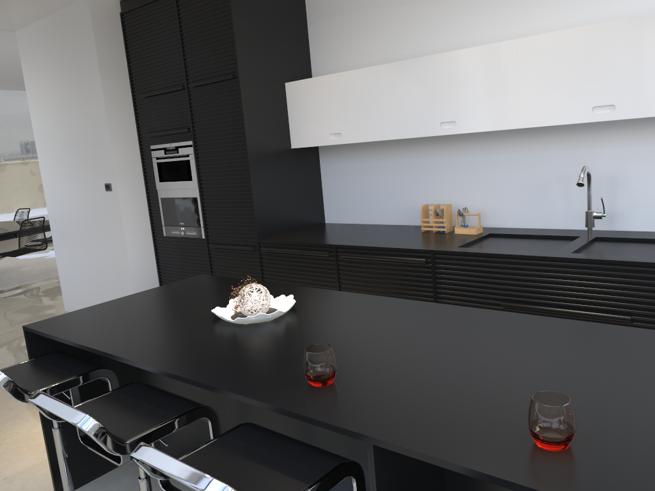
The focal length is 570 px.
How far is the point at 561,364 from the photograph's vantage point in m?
1.62

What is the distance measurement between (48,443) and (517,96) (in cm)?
310

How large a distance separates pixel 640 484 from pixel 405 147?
136 inches

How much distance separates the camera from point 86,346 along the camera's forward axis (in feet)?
7.12

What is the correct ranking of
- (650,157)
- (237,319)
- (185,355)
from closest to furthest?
(185,355) < (237,319) < (650,157)

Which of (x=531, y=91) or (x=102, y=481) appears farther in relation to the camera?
(x=531, y=91)

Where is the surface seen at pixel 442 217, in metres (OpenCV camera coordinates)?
(0.80, -0.19, 3.93)

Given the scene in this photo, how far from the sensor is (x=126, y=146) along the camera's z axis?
501 cm

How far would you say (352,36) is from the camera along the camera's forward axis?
4.41 meters

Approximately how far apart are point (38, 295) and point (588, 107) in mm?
6512

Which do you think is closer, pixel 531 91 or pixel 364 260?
pixel 531 91

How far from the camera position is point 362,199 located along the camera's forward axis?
4.66 metres

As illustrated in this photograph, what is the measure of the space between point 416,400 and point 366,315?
2.52 feet

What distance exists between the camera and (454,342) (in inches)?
73.4

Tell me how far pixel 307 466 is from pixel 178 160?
374 centimetres

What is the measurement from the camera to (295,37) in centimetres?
457

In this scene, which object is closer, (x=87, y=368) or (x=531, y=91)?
(x=87, y=368)

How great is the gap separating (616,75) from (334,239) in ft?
6.59

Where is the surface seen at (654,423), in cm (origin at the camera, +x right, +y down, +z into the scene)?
(73, 40, 127)

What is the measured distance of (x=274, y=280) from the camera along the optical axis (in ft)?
14.2

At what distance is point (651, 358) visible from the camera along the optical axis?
1.60 meters

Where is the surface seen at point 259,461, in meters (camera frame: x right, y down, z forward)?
(-0.18, 0.56, 1.47)

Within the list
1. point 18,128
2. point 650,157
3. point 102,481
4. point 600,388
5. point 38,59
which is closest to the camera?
point 600,388
